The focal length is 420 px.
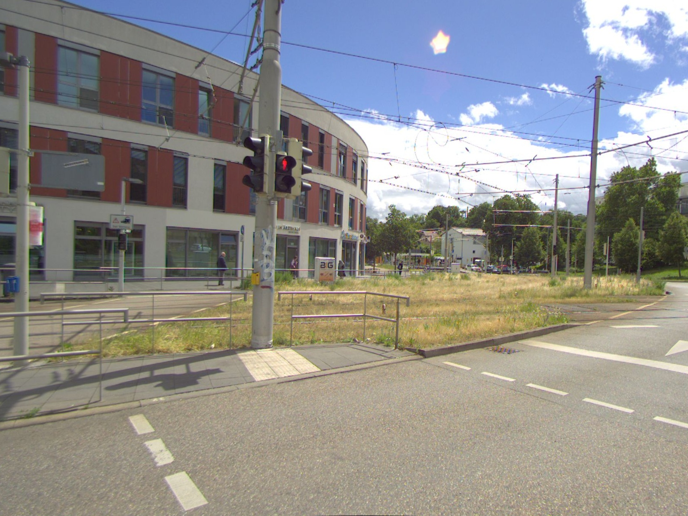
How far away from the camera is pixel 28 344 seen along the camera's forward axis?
754cm

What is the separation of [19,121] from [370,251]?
181 ft

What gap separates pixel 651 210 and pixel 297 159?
85.2 metres

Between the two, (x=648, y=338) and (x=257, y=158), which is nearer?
(x=257, y=158)

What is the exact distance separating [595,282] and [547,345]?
55.7 ft

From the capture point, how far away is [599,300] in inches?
585

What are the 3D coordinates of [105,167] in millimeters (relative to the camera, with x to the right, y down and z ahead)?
(-11510, -4209, 21255)

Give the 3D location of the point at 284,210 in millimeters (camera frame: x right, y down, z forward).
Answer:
(-4020, -3080, 29044)

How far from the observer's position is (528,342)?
771cm

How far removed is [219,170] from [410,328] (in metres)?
20.0

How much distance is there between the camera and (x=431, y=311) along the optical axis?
11.8 meters

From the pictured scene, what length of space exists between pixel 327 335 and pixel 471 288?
12.7 meters

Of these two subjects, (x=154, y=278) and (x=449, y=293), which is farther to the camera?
(x=154, y=278)

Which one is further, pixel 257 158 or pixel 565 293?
pixel 565 293

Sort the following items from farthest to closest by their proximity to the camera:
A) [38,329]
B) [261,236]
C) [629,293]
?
[629,293]
[38,329]
[261,236]

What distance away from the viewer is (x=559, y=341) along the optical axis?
7.80 meters

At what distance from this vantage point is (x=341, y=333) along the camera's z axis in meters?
8.01

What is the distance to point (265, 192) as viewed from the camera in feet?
23.3

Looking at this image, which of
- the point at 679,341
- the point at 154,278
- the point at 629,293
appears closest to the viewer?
the point at 679,341

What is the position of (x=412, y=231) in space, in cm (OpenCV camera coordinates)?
(836, -316, 5119)

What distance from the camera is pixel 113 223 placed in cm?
1523

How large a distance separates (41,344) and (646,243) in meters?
82.8

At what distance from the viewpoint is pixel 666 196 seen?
74384 mm
